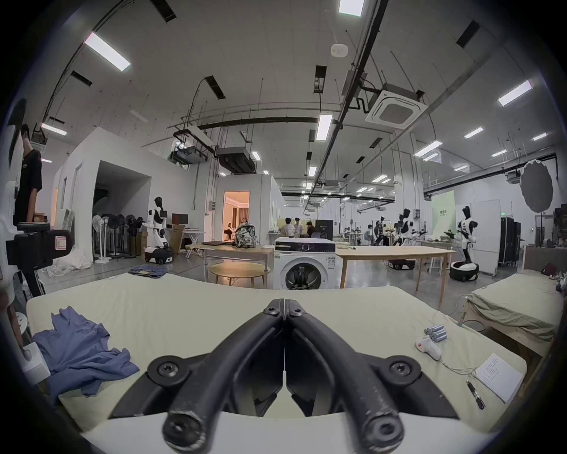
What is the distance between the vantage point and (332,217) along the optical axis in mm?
8201

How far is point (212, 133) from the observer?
5.686 m

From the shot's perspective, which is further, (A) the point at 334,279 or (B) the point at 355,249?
(B) the point at 355,249

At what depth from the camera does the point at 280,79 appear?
3686mm

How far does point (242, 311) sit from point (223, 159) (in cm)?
573.7

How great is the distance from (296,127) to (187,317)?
7.579 m

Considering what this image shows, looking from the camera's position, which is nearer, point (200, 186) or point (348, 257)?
point (348, 257)

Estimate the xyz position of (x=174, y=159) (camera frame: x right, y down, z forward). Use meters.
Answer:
(-4.106, -2.550, 5.145)

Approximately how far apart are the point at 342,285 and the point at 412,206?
19.389 feet

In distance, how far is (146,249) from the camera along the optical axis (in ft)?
10.083

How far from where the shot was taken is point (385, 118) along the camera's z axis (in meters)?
2.577

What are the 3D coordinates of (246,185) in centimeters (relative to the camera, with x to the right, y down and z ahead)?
(-152.4, -172.1, 665.0)

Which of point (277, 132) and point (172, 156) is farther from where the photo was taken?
point (277, 132)

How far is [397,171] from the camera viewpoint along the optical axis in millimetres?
5709

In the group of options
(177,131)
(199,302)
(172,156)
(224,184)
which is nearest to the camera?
(199,302)

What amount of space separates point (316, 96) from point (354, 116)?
1820mm

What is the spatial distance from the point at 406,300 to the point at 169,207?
631.7cm

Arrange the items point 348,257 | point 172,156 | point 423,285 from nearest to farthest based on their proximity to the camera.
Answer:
point 348,257 < point 423,285 < point 172,156

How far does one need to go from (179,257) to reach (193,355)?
4.574 m

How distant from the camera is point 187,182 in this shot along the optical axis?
5.752 meters

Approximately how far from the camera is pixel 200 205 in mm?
5959

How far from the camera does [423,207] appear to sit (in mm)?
5140

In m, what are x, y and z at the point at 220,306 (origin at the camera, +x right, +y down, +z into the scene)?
(-0.319, 0.403, 0.749)
